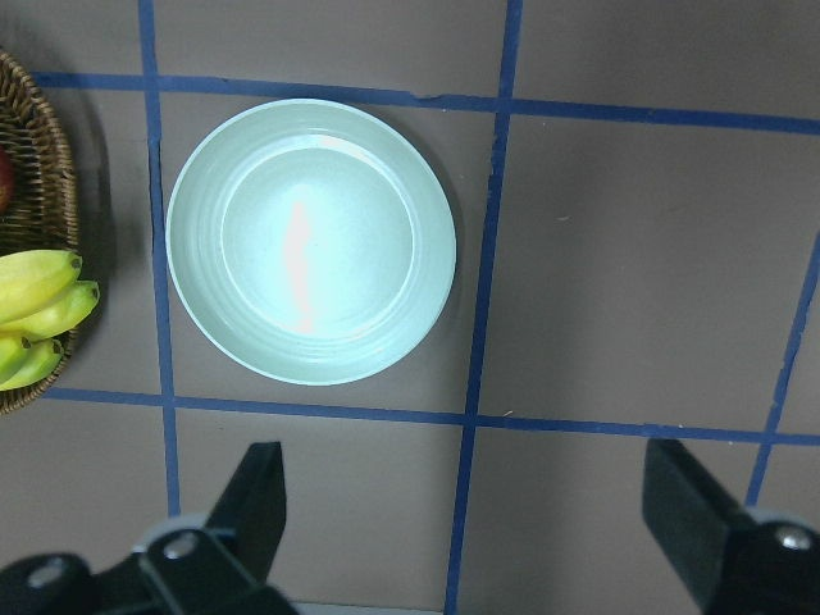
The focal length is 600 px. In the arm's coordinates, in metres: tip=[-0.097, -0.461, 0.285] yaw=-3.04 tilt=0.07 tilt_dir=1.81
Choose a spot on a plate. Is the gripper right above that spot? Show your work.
Plate: pixel (311, 233)
Spot straight below the gripper: (441, 257)
Error right in the image: about -0.092 m
Error up in the image: about 0.016 m
Image right, in the arm's axes = (cos(yaw), sin(yaw)) = (cos(-3.04), sin(-3.04)) = (-0.995, -0.101)
Image up, in the arm's axes = (-sin(yaw), cos(yaw)) = (0.101, -0.995)
Move = error right * image right + error up * image up = -0.092 * (-0.995, -0.101) + 0.016 * (0.101, -0.995) = (0.093, -0.007) m
Target = tip + move = (-0.097, -0.461) + (0.093, -0.007) = (-0.004, -0.468) m
Distance to move = sqrt(0.093^2 + (-0.007)^2) = 0.093 m
Lined up (within 0.02 m)? 0.093 >= 0.02, so no
